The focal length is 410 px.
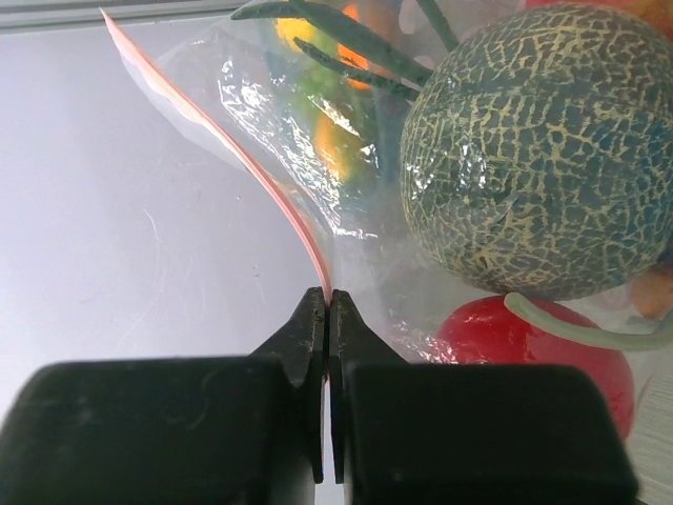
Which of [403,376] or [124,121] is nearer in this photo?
[403,376]

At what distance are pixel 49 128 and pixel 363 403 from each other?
0.682 metres

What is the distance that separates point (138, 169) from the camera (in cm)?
60.5

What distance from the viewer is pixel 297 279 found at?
27.76 inches

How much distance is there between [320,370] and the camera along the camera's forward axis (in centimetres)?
8.3

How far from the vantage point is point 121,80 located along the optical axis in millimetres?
594

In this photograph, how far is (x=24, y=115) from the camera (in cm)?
54.7

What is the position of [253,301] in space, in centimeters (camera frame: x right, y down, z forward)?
(-13.8, 8.1, 67.5)

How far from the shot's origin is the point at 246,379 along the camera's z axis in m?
0.035

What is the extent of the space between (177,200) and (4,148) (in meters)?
0.221

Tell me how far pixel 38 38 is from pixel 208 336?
1.561 feet

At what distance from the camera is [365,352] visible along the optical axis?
8.9cm

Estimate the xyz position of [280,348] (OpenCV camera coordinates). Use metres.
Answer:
(-0.013, 0.021, 0.091)

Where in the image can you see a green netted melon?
(536, 158)

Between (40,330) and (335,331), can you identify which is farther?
(40,330)

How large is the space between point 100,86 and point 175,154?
0.133 meters

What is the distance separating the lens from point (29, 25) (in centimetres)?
53.7

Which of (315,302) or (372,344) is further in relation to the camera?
(315,302)
